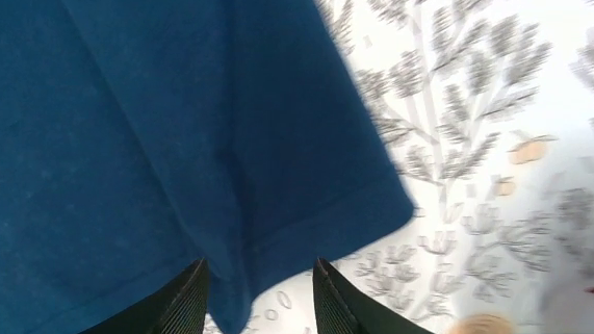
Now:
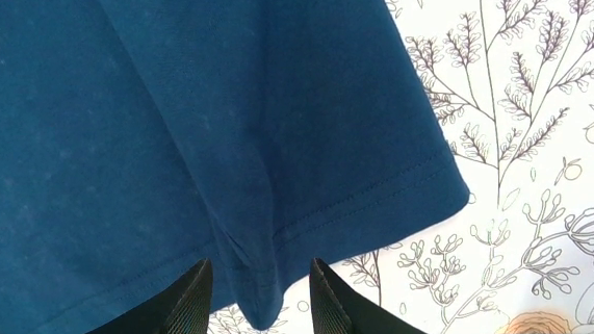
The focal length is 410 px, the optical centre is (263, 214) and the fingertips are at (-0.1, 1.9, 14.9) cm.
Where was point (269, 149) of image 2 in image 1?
[237, 171]
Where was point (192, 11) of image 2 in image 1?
[170, 49]
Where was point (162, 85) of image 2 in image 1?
[140, 114]
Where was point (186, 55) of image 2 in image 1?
[162, 88]
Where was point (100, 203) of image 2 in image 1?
[79, 220]
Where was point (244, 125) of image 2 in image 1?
[215, 150]
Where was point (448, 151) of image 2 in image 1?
[397, 170]
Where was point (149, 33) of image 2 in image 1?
[128, 67]
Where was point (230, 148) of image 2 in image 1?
[202, 170]
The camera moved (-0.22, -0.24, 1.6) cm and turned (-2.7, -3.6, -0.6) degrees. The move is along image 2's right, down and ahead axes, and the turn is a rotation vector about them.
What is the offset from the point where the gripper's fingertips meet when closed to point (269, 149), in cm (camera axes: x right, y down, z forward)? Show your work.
Same point in image 1: (237, 171)
Lens distortion: small
With the camera's turn undone = (237, 171) rotated by (2.7, 3.6, 0.6) degrees = (263, 151)
Shift in x = 263 - 269 = -6 px, too small to triangulate
Depth by eye ≈ 16.4 cm
Right of the camera = (x - centre x) × depth / focal length = (269 - 263) × 16.4 / 410 = 0.2 cm
Down from the camera = (y - centre y) × depth / focal length = (149 - 214) × 16.4 / 410 = -2.6 cm
From the fingertips = (right, down, depth) - fingertips = (0.2, -2.6, 16.4) - (-0.1, 1.9, 14.9) = (0.3, -4.5, 1.5) cm
Would closing now pinch that exact spot? no
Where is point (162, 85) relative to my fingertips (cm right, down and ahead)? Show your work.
Same point in image 1: (140, 114)
Lens distortion: small
With the camera's turn undone = (140, 114) rotated by (2.7, 3.6, 0.6) degrees = (167, 94)
Shift in y = 94 - 85 = 9 px, too small to triangulate
Depth by eye ≈ 14.9 cm
Right of the camera = (x - centre x) × depth / focal length = (162 - 263) × 14.9 / 410 = -3.7 cm
Down from the camera = (y - centre y) × depth / focal length = (85 - 214) × 14.9 / 410 = -4.7 cm
From the fingertips = (right, down, depth) - fingertips = (-3.7, -4.7, 14.9) - (-0.1, 1.9, 14.9) = (-3.6, -6.6, 0.0) cm
Would closing now pinch that exact spot? no
